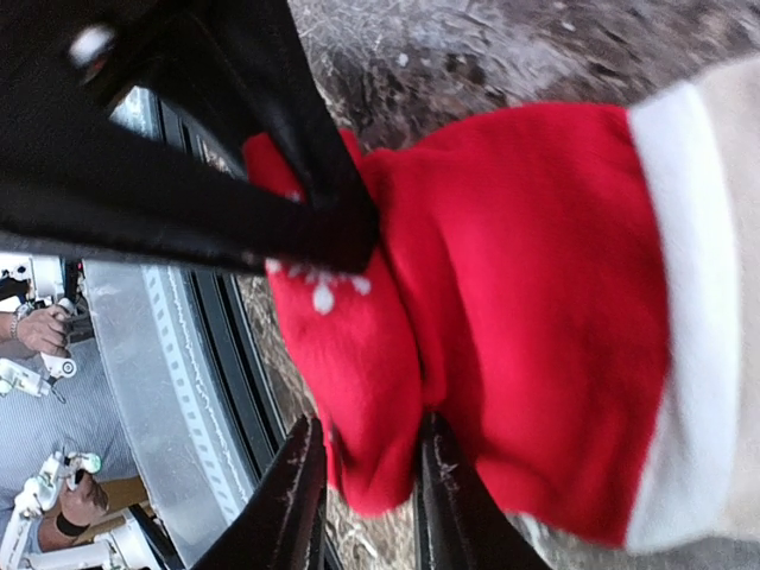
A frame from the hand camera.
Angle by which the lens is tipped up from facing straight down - 43 degrees
